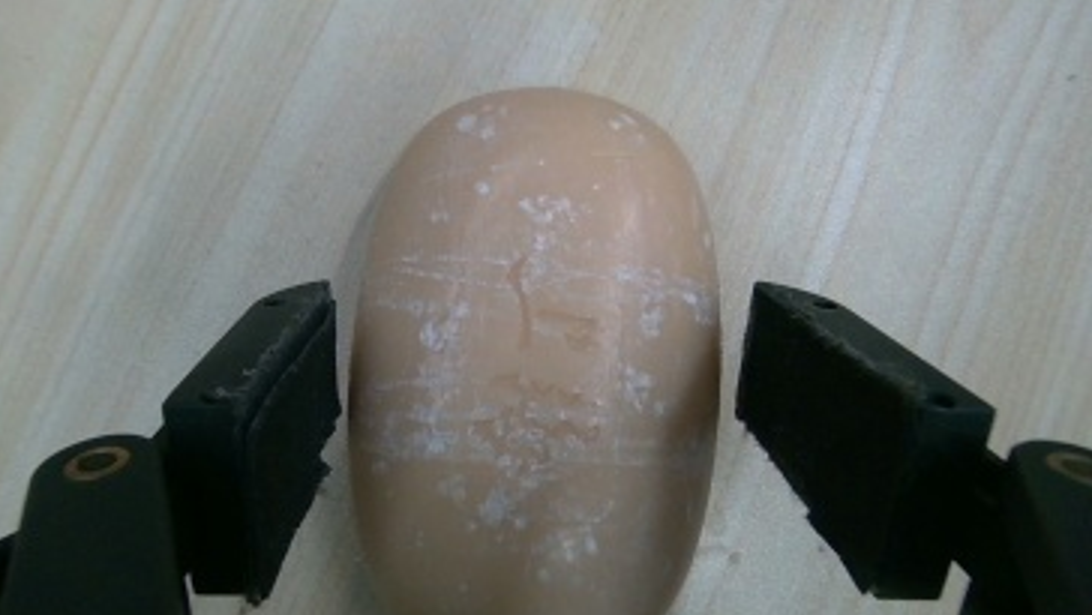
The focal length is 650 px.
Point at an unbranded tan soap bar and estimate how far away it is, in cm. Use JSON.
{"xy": [532, 376], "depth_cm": 7.9}
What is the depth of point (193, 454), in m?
0.065
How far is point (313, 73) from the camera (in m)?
0.128
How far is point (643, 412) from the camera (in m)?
0.079
